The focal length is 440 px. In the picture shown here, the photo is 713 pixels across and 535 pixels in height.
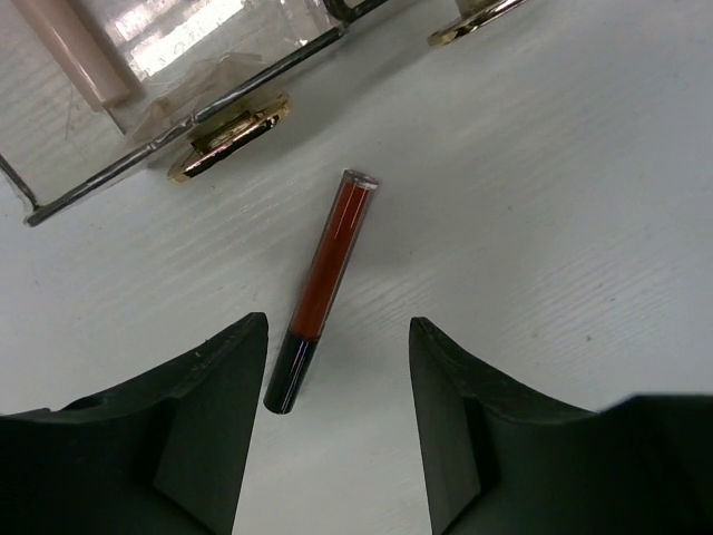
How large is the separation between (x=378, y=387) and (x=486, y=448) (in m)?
0.133

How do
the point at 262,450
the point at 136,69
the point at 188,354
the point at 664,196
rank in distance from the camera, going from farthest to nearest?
the point at 262,450
the point at 664,196
the point at 136,69
the point at 188,354

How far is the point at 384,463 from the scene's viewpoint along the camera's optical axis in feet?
0.693

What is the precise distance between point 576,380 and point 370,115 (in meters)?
0.151

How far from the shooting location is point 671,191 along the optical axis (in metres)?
0.166

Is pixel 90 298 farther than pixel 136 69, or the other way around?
pixel 90 298

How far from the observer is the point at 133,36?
0.134 metres

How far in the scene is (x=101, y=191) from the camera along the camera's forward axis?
15.1cm

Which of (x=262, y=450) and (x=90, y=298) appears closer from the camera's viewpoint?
(x=90, y=298)

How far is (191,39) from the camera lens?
0.445 feet

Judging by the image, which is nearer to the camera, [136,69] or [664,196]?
[136,69]

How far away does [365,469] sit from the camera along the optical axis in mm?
212

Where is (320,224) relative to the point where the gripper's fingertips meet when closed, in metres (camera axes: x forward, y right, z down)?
(0.013, -0.006, -0.035)

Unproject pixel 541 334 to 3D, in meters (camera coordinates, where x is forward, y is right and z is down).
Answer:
(0.188, 0.082, 0.026)

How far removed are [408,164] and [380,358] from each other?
82 mm

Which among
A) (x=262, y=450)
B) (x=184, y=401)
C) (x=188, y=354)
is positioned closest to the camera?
(x=184, y=401)

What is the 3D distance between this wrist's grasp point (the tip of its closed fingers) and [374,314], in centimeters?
3.3

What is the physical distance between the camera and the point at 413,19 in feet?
0.452

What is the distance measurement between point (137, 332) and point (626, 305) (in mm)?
205

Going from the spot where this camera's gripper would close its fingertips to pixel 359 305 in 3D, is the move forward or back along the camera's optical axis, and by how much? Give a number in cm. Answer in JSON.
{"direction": "forward", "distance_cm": 2.7}

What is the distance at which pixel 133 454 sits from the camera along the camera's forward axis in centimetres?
6.2

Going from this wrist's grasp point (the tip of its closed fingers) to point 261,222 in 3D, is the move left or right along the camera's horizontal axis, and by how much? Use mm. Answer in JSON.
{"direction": "left", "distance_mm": 28}

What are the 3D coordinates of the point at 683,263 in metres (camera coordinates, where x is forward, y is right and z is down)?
(0.179, 0.138, -0.004)

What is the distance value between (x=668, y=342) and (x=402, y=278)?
129mm

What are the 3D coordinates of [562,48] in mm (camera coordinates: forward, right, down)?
(144, 70, -75)

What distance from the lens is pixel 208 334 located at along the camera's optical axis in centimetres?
17.7
